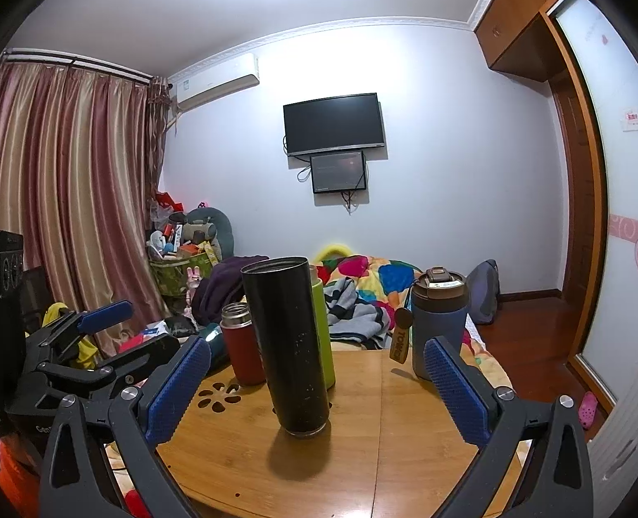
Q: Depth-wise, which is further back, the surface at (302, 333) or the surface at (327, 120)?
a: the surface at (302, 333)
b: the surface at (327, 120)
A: b
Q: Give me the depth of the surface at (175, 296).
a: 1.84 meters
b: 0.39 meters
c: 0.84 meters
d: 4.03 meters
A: a
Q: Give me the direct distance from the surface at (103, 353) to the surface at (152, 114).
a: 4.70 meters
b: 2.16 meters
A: b
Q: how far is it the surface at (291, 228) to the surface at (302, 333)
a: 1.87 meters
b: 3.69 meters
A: a
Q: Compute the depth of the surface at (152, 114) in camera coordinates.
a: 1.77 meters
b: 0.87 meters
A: a
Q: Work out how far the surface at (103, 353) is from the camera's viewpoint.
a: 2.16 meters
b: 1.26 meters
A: b
